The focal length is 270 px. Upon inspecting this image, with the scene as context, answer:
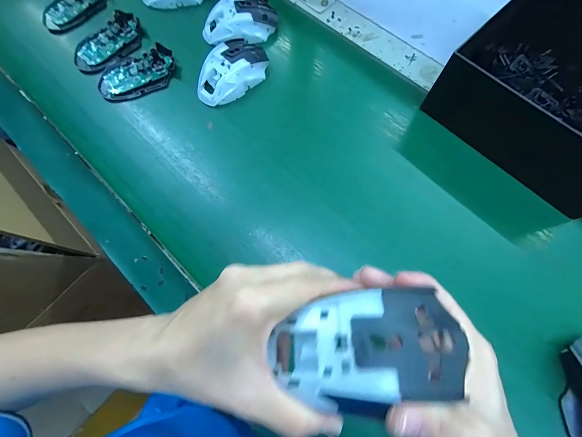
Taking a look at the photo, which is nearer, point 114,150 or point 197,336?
point 197,336

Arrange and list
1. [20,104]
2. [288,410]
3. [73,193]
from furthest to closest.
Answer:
[20,104] → [73,193] → [288,410]

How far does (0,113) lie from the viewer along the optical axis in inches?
15.36

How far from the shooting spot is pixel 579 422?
0.256 meters

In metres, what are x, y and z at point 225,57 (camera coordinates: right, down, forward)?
(-0.088, -0.218, 0.367)

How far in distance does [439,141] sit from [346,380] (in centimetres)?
35.6

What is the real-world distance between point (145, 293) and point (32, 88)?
0.369 meters

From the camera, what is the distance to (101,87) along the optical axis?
1.305 ft

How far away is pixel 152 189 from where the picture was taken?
349 millimetres

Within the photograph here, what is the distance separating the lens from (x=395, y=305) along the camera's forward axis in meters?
0.149

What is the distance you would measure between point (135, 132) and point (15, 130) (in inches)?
6.89

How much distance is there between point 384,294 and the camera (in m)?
0.151

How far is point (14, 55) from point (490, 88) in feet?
2.228

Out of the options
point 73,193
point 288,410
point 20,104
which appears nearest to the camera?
point 288,410

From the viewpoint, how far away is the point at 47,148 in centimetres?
38.0

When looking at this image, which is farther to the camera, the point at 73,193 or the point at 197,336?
the point at 73,193

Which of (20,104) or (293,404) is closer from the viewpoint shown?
(293,404)

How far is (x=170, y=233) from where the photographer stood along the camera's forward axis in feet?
1.128

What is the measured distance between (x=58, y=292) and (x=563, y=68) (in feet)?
2.721

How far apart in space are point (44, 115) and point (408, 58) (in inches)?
21.26

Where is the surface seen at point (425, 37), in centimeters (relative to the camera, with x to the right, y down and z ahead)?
(20.7, -27.8, 41.7)

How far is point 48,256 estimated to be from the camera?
1.228ft

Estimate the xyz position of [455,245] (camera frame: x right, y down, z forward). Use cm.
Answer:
(20.3, 3.3, 33.4)
